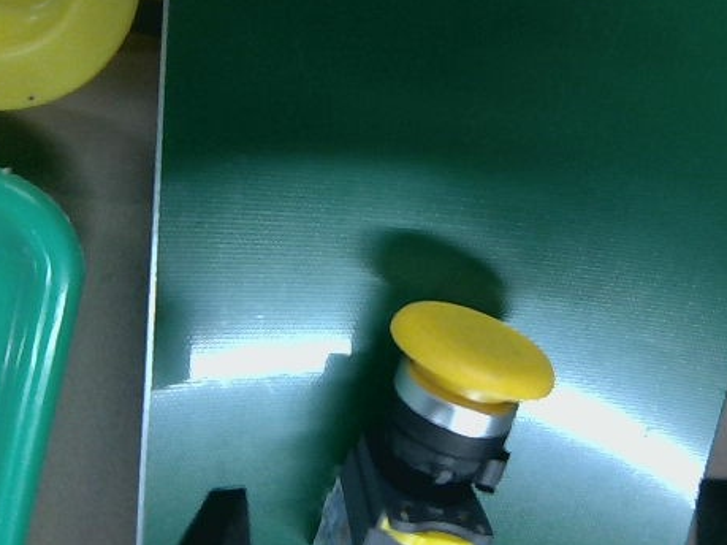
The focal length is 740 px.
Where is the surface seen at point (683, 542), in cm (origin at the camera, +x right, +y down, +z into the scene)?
(9.0, 7.6, 20.6)

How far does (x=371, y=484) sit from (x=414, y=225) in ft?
0.19

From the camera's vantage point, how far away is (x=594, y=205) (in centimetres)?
17.4

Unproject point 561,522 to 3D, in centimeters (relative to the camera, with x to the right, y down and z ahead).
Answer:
(5.4, 6.8, 20.2)

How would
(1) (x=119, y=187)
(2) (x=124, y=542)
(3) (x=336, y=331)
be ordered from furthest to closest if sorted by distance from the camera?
(2) (x=124, y=542) → (1) (x=119, y=187) → (3) (x=336, y=331)

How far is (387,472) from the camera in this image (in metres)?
0.17

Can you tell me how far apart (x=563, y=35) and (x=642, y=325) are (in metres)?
0.08

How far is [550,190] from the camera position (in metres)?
0.17

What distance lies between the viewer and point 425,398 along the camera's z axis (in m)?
0.16

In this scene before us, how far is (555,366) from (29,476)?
15.8 cm

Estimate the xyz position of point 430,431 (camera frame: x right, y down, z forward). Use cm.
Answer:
(1.5, 3.5, 16.3)

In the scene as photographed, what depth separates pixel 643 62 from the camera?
16.4 centimetres

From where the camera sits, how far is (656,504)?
20.2 centimetres

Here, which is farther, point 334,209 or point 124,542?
point 124,542

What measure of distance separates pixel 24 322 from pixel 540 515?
0.538 feet

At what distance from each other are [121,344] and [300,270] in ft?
0.33

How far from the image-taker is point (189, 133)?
16.1cm

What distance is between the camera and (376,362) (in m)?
0.18

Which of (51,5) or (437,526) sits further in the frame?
(51,5)

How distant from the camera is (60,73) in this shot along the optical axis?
0.19 metres

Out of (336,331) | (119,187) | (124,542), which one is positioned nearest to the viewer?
(336,331)

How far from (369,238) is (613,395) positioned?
7.7cm

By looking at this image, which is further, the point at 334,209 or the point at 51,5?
the point at 51,5
